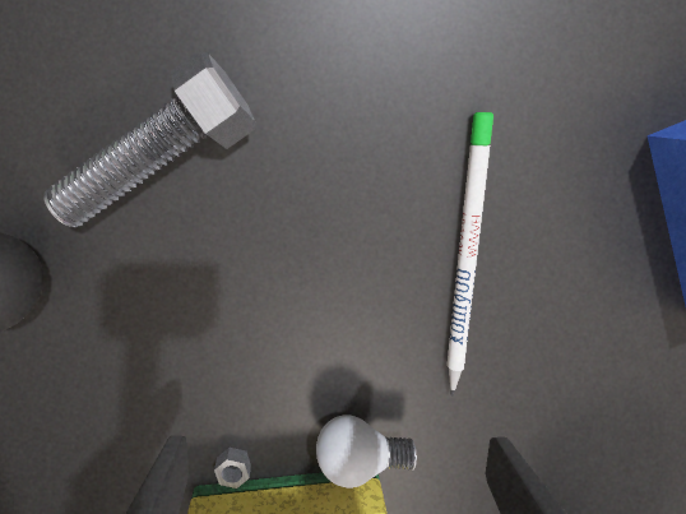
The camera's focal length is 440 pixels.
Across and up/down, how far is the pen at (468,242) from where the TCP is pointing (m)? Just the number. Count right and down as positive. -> [0.064, -0.036]
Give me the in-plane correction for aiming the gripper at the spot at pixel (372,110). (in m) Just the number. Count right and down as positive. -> [0.020, -0.094]
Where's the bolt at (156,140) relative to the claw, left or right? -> left
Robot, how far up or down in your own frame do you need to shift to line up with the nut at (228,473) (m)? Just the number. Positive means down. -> 0.091
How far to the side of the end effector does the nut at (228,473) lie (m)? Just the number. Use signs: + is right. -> -0.049
